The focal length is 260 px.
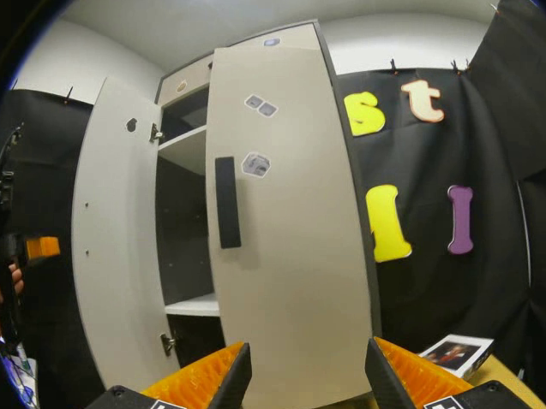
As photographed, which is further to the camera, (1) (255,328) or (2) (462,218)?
(2) (462,218)

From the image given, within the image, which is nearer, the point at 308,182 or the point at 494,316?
the point at 308,182

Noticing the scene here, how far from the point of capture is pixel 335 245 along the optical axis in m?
0.364

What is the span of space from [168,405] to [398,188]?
3.165 ft

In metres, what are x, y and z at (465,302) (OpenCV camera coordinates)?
(0.738, 0.387, 0.716)

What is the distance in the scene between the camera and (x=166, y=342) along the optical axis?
1.667 feet

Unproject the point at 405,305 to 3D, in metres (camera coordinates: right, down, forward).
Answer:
(0.483, 0.398, 0.784)

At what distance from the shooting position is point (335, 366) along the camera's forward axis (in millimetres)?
315

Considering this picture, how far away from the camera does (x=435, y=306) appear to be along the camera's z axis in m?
0.751

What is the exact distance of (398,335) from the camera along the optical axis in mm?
765

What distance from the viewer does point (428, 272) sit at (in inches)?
30.96

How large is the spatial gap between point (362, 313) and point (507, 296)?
0.892 metres

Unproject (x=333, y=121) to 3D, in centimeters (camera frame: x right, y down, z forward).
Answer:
(9.6, -16.6, 41.5)

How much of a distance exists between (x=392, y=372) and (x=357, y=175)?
35.3cm

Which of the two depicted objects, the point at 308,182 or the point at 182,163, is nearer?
the point at 308,182

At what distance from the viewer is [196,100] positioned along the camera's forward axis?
0.676m

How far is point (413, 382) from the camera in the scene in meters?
0.072

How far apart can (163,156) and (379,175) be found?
2.418 ft

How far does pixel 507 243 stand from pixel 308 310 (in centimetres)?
95.1

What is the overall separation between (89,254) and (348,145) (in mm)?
520

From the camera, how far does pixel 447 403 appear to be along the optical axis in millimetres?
45
